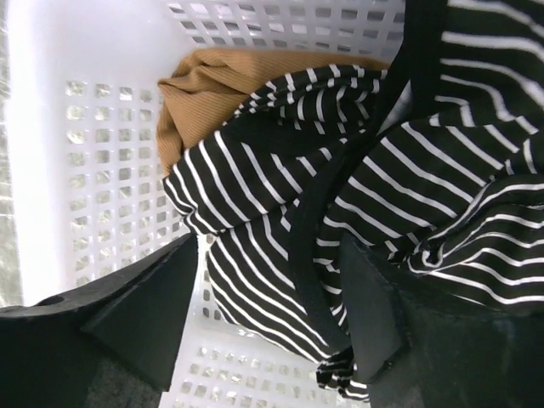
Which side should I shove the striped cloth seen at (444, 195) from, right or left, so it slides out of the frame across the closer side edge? left
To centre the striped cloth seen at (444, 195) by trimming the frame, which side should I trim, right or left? left
